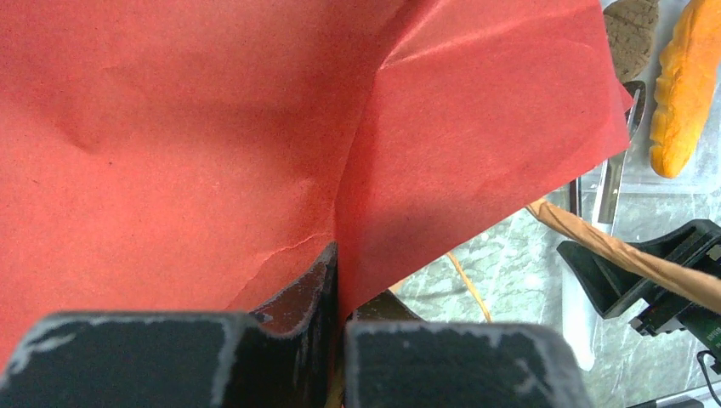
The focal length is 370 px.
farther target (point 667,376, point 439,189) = point 667,376
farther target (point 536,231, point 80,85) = point 536,231
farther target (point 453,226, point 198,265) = point 198,265
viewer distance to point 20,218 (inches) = 8.7
